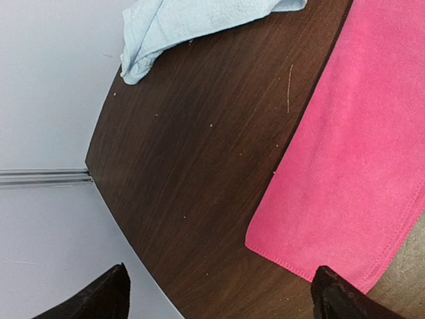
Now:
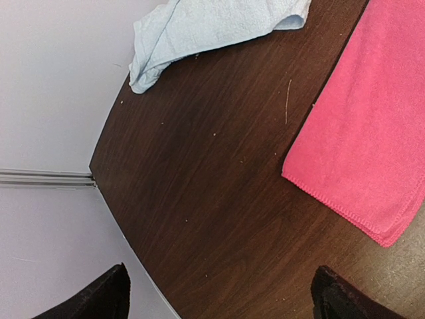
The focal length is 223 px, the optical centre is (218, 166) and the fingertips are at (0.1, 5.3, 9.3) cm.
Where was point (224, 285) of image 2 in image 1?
[226, 284]
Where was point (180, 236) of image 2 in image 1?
[179, 233]
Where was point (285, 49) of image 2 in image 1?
[285, 32]
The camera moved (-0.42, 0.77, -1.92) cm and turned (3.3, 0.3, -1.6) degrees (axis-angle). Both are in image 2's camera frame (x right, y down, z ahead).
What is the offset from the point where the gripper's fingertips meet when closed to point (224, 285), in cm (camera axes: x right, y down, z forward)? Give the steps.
Same point in image 1: (226, 284)
Lens distortion: large, but it has little effect on this depth
Without the rotation = (226, 284) rotated by (-3.3, -0.3, 1.6) degrees = (221, 301)
Disparity in y = 301 - 285 = 16 px
Pixels from centre = 301 - 166 = 135 px
Depth = (focal length · move down - pixels from centre · move ahead) / disparity = (223 · 0.77 - 135 · (-1.92)) / 16 = (171.71 - (-259.2)) / 16 = 430.91 / 16 = 26.9 cm
Right of the camera ≈ 0.9 cm
Down from the camera ≈ 15.8 cm
From the fingertips = (right, down, depth) - fingertips = (0.9, 15.8, 26.9) - (0.1, 5.3, 9.3) = (0.8, 10.5, 17.6) cm
Is that point where the fingertips would close? no
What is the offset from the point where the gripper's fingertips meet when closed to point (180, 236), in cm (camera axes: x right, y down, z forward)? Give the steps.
Same point in image 1: (179, 233)
Lens distortion: small
Without the rotation = (179, 233) rotated by (-3.3, -0.3, 1.6) degrees = (175, 246)
Disparity in y = 246 - 236 = 10 px
Pixels from centre = 246 - 166 = 80 px
Depth = (focal length · move down - pixels from centre · move ahead) / disparity = (223 · 0.77 - 80 · (-1.92)) / 10 = (171.71 - (-153.6)) / 10 = 325.31 / 10 = 32.5 cm
Right of the camera ≈ -5.8 cm
Down from the camera ≈ 10.6 cm
From the fingertips = (right, down, depth) - fingertips = (-5.8, 10.6, 32.5) - (0.1, 5.3, 9.3) = (-5.9, 5.3, 23.2) cm
Is that point where the fingertips would close? no
